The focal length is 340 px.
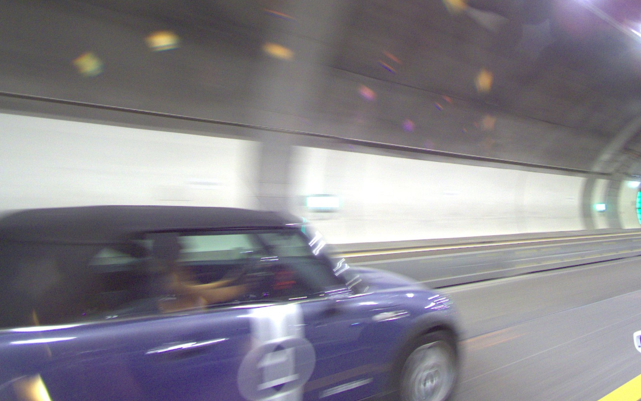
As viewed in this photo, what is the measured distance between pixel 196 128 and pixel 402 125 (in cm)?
680

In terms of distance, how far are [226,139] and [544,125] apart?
14.1m

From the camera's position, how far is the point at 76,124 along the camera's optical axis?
7566 millimetres

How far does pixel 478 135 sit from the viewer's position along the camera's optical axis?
1372 cm

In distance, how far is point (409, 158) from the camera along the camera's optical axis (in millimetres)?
12571

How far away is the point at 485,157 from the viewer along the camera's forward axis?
14392mm

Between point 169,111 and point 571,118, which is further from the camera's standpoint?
point 571,118

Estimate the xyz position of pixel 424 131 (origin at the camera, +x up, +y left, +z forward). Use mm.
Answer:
(2433, -3803, 12288)

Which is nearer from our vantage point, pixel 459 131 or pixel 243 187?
pixel 243 187

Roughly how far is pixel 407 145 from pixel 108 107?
9.13 m

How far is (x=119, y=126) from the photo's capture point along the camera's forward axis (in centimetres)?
798

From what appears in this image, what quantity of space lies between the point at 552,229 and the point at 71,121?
20.8m

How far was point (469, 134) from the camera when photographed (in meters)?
13.5

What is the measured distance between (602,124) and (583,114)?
2340 millimetres

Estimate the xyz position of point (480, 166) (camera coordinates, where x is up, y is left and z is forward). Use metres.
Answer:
(1.42, -6.97, 14.61)

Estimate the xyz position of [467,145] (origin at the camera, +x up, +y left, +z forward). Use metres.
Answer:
(2.15, -5.97, 13.64)

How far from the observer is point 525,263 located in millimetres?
7055

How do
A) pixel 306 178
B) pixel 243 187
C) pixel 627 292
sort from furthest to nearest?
pixel 306 178
pixel 243 187
pixel 627 292

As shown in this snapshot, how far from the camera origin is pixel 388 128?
11489mm

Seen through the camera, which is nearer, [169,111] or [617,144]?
[169,111]

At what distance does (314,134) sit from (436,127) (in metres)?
5.06

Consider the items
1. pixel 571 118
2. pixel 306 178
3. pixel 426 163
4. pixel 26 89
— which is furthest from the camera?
pixel 571 118

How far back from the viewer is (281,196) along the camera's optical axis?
10.3 m
